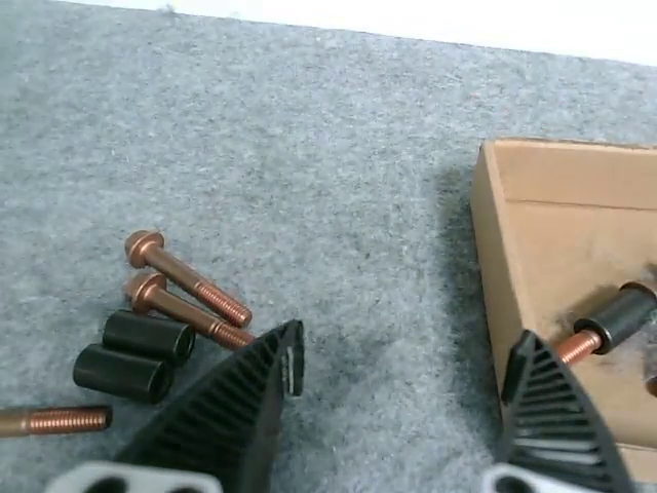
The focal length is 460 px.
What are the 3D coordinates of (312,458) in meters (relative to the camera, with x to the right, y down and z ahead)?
(-0.011, 0.079, 0.173)

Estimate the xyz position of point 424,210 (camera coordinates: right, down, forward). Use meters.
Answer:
(0.047, -0.021, 0.262)

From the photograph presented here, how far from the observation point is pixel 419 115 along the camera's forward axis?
1.062ft

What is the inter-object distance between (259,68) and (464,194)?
0.635 ft

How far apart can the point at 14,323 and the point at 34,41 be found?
288mm

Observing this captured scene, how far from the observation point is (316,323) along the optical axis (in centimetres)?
21.0

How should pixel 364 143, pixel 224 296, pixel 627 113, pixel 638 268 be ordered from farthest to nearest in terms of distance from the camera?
pixel 627 113, pixel 364 143, pixel 638 268, pixel 224 296

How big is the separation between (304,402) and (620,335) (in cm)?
13.4

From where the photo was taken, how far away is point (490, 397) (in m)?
0.19

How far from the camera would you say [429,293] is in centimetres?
22.3

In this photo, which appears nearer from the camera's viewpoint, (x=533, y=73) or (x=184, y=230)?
(x=184, y=230)

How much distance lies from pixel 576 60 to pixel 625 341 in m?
0.27

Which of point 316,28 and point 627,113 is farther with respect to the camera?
point 316,28

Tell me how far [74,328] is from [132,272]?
1.39 inches

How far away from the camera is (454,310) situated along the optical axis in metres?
0.22

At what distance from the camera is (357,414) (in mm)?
184

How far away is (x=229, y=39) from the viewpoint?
38.9 centimetres

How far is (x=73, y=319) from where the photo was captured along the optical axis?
209 mm

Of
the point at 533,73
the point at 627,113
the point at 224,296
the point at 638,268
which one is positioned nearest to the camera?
the point at 224,296

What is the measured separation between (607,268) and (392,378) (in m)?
0.13

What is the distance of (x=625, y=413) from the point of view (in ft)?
0.61

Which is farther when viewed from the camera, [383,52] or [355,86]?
[383,52]

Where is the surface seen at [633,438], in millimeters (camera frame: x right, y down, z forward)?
(114, 74, 180)
